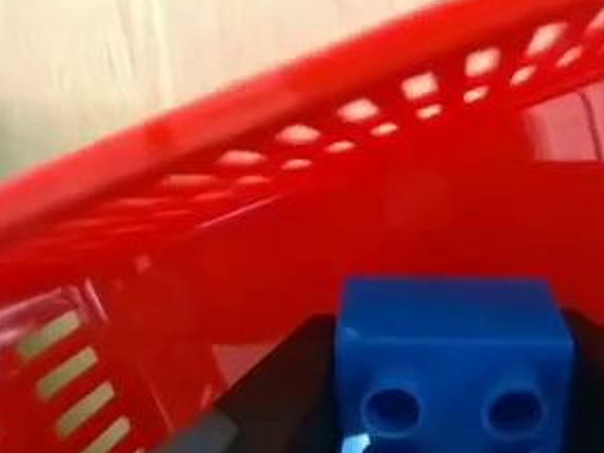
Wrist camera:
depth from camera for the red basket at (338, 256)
13.8 centimeters
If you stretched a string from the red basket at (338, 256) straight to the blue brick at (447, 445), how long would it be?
5.4 centimeters
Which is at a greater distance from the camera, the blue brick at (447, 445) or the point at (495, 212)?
the point at (495, 212)
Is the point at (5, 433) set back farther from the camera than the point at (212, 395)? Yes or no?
no
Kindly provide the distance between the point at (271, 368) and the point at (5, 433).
5.8 centimeters
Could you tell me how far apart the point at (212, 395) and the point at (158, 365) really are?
1.3 centimeters
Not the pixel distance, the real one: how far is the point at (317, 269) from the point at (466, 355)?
5.6 centimeters
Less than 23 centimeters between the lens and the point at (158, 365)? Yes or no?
yes
